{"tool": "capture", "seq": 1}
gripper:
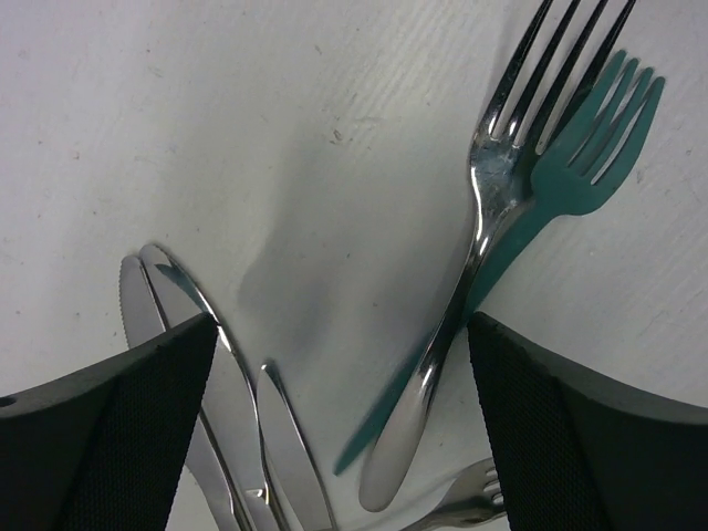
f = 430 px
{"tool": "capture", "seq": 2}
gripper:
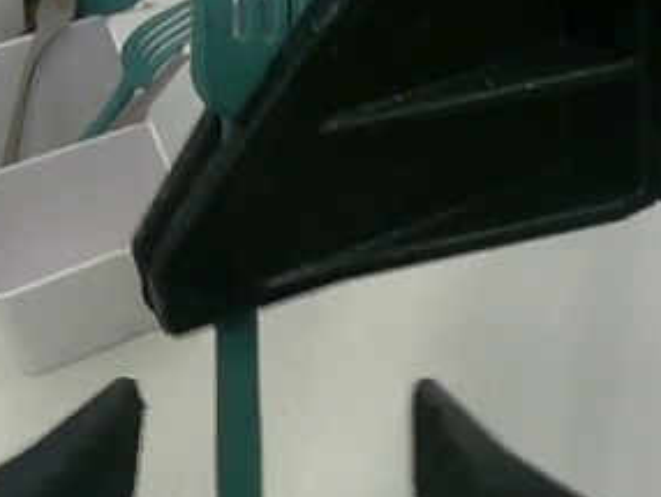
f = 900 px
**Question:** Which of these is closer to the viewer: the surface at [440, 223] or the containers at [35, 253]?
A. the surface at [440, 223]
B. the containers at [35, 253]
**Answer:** A.

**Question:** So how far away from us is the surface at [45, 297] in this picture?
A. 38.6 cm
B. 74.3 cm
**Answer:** A.

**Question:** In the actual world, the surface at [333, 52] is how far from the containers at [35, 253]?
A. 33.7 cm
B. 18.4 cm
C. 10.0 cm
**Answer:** A.

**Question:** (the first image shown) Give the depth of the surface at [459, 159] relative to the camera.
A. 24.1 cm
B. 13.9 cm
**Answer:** B.

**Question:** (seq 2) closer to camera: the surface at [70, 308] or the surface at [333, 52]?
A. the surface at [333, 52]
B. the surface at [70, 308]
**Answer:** A.

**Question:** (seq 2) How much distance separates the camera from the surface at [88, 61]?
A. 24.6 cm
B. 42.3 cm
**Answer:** B.

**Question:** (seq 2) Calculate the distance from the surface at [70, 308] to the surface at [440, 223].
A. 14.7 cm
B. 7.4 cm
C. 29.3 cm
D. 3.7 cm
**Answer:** C.

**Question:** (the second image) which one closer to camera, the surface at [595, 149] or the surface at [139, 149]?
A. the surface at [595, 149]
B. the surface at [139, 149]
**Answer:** A.

